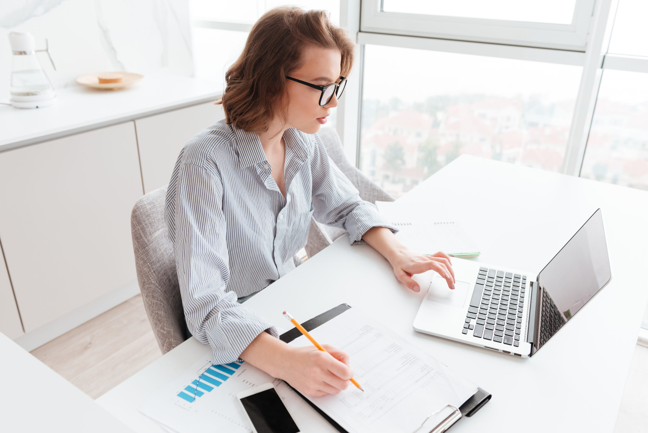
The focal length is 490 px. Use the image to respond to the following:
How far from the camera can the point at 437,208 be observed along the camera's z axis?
5.12 feet

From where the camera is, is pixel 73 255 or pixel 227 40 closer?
pixel 73 255

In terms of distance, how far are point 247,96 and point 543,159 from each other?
1.75 meters

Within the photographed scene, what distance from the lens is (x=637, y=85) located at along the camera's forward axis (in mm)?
2047

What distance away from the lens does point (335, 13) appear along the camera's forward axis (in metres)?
2.66

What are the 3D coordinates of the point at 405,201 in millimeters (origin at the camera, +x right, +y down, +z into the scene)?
(268, -50, 1616)

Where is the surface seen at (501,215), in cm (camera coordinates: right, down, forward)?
(56, 0, 154)

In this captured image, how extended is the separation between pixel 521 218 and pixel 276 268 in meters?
0.77

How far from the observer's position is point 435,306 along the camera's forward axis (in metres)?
1.08

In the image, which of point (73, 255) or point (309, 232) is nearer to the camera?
point (309, 232)

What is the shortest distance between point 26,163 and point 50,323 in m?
0.74

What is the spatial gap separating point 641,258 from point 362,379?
0.93 metres

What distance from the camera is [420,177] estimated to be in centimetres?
284

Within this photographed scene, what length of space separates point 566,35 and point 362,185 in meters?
1.16

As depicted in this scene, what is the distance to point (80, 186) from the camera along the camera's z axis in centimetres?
202

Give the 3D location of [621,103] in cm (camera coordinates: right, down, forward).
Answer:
(127, -48, 211)

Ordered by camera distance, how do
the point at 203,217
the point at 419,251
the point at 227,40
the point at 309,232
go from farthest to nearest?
the point at 227,40 > the point at 309,232 > the point at 419,251 > the point at 203,217

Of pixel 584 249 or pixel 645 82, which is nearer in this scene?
pixel 584 249

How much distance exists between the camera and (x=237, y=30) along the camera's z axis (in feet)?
9.31

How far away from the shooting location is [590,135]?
87.0 inches

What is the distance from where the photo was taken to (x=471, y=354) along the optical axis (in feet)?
3.17

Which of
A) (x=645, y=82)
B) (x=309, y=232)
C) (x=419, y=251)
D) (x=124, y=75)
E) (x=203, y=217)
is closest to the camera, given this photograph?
(x=203, y=217)

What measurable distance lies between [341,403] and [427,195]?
3.25ft
